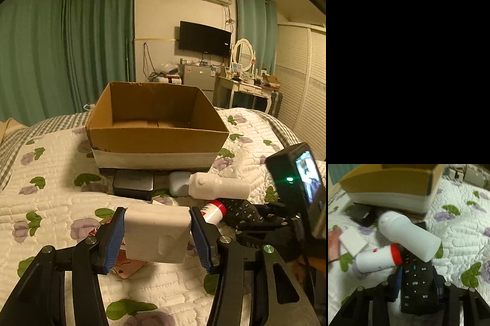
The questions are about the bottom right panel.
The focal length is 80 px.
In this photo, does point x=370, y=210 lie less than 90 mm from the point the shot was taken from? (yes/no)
no

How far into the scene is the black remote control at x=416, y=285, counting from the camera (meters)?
approx. 0.090 m

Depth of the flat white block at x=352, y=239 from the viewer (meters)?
approx. 0.127 m

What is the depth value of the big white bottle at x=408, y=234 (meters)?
approx. 0.101 m

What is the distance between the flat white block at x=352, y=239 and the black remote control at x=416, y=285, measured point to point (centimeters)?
approx. 12.8 cm

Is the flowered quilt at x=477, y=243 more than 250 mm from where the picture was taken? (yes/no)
no

